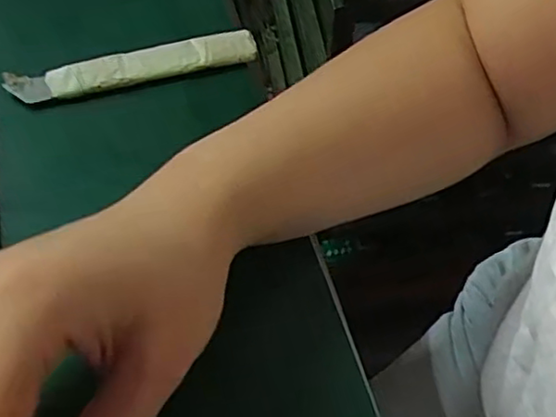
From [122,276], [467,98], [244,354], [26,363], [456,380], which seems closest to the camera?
[26,363]

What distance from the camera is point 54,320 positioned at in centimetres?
17.8

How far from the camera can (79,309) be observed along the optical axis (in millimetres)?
183

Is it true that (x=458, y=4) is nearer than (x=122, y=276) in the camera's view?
No

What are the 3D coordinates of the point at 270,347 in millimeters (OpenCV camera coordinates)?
(-4, 65, 297)

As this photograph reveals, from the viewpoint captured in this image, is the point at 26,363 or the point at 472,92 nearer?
the point at 26,363

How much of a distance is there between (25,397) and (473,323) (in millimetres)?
373

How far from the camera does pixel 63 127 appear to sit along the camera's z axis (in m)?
0.332

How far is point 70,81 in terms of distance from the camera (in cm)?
34.2

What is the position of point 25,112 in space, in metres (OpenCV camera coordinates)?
(-0.132, -0.050, 0.338)

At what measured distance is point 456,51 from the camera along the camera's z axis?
1.082 ft

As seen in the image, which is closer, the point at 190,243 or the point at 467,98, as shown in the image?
the point at 190,243

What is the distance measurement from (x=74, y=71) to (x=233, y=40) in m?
0.091

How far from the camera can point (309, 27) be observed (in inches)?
28.53

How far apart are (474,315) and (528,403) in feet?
0.692

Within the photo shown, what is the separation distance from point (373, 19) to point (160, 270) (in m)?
0.427

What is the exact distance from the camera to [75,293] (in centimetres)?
18.2

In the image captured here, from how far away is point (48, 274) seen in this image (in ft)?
0.591

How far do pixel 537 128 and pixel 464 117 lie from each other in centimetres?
4.9

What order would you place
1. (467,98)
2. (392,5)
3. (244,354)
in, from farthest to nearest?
(392,5) > (467,98) > (244,354)

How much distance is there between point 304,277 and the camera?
30.0cm

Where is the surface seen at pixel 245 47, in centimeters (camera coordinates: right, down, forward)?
(-1.9, -9.3, 37.2)
